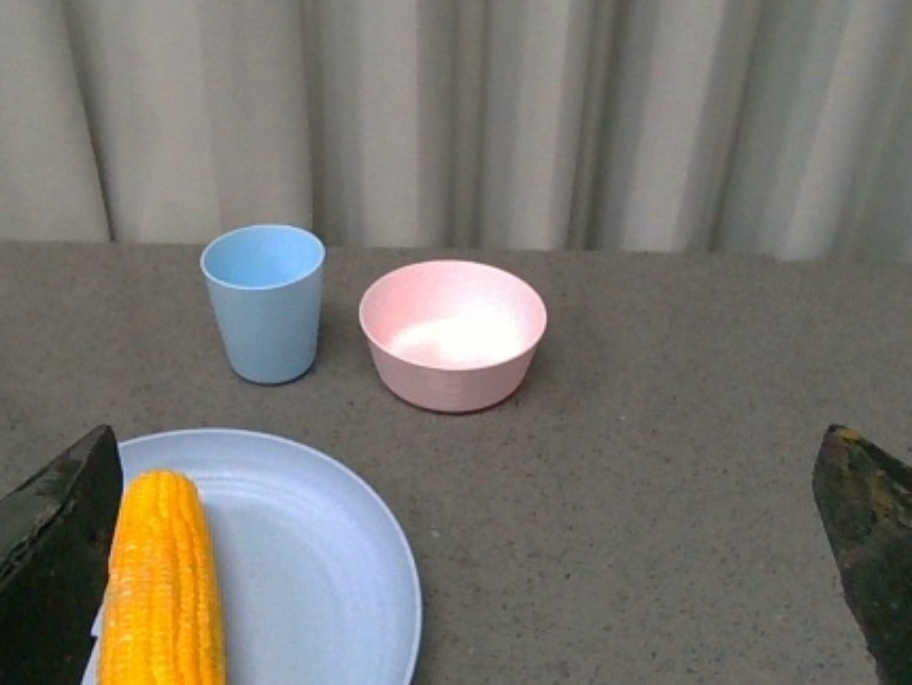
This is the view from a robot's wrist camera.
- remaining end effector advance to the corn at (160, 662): 12.5 cm
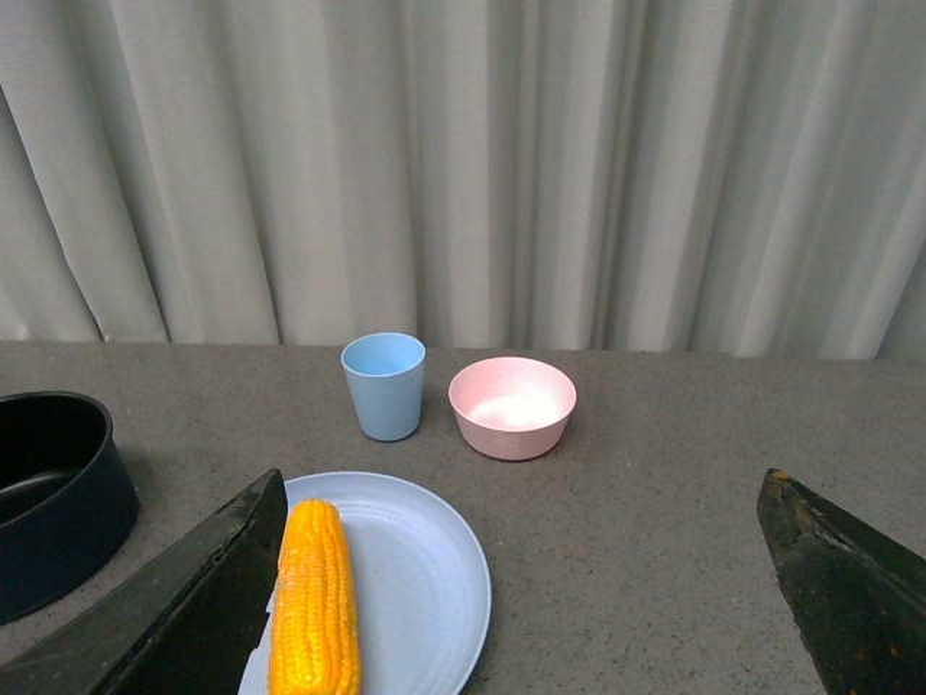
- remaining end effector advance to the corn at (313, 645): 11.7 cm
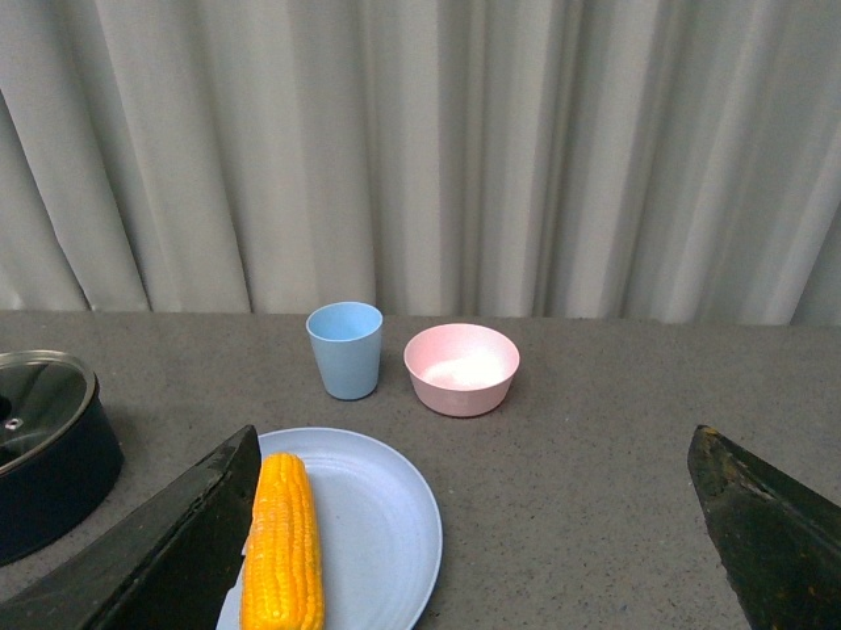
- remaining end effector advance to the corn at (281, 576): 12.4 cm
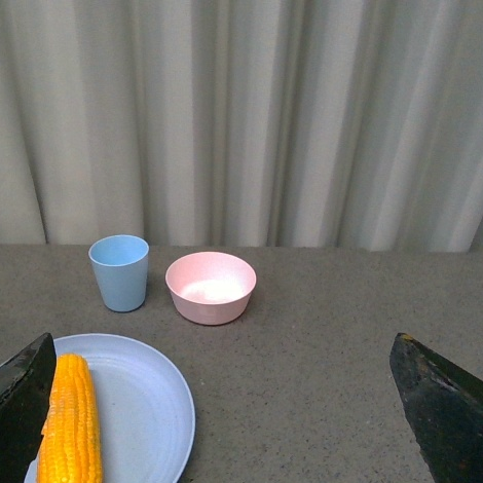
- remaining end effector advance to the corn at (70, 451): 12.3 cm
